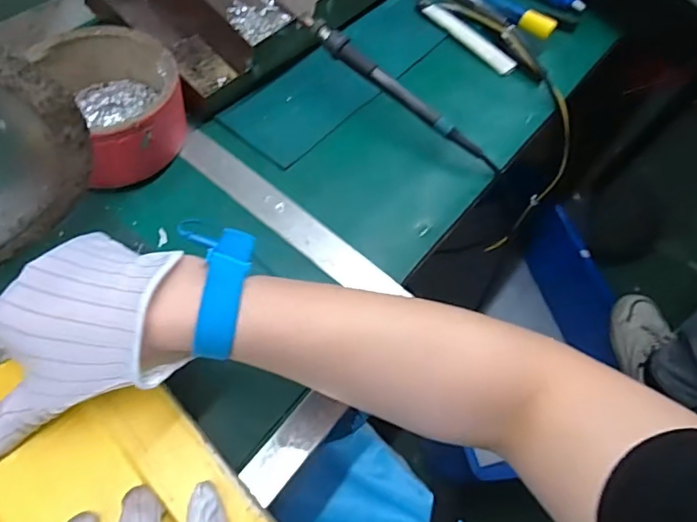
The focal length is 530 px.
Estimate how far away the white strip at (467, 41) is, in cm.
56.3
